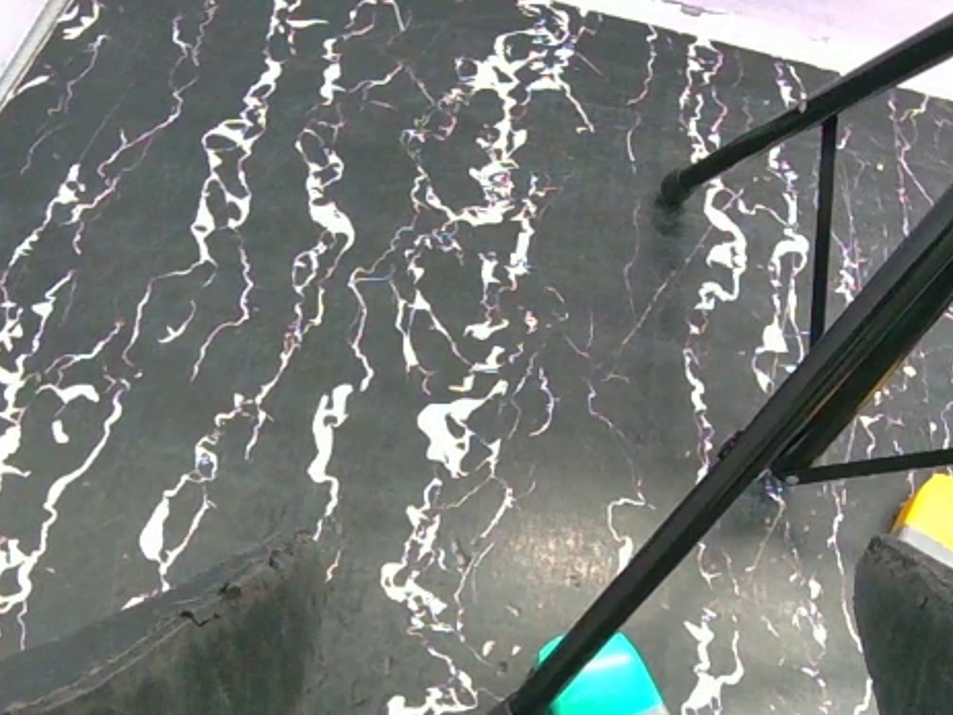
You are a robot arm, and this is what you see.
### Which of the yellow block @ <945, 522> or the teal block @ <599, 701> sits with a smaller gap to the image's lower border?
the teal block

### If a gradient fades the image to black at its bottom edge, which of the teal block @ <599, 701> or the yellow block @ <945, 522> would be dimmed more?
the teal block

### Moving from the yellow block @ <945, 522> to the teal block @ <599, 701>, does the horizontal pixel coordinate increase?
no

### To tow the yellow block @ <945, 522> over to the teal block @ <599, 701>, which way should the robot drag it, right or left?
left

